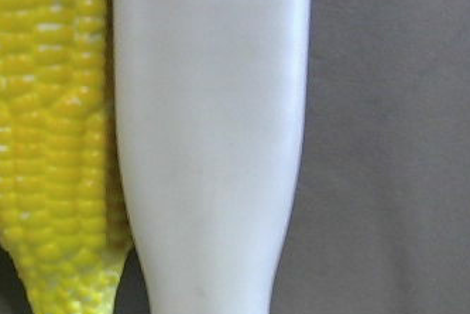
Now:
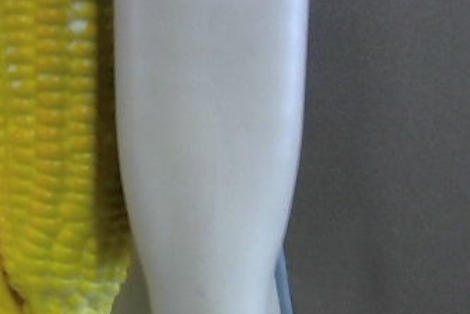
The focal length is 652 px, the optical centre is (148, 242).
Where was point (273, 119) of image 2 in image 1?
moved
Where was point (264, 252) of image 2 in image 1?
moved
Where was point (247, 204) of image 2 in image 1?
moved
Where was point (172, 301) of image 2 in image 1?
moved
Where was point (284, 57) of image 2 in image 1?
moved
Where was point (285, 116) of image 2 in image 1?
moved
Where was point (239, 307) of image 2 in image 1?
moved
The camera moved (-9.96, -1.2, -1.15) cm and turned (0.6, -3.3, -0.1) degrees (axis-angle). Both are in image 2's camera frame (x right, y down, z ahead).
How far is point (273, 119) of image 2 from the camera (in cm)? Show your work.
In image 1: it moved, so can't triangulate
Depth: about 12.8 cm
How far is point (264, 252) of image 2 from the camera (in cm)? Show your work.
In image 1: it moved, so can't triangulate
Depth: about 13.1 cm
